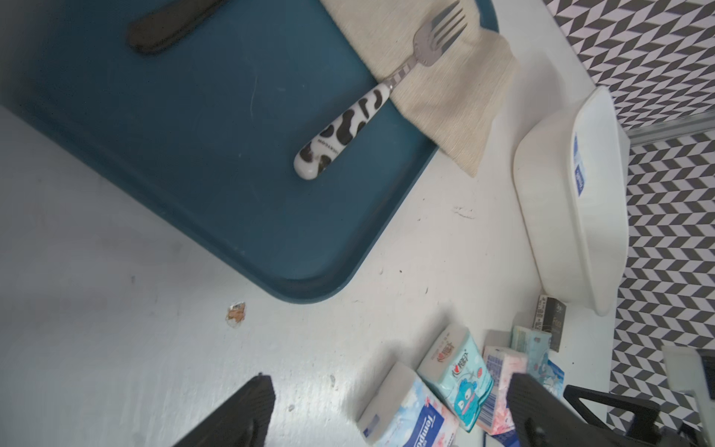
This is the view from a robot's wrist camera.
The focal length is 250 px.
### Tell me the distance between the point at x=222, y=378 and the point at x=441, y=278. Give it in mm.
181mm

### how far apart the point at x=446, y=209 and the point at x=470, y=200
Give it in mm.
40mm

### Which sits further from the lens, the point at x=647, y=377 or the point at x=446, y=209?
the point at x=647, y=377

### i need the depth for the point at x=262, y=413
Give it in mm.
90mm

### What's the 3D distance the point at x=647, y=377 to the point at x=599, y=24? Give it in mm.
709mm

### Determine whether the point at x=441, y=278 is positioned at a distance of less than 200mm from the camera.
no

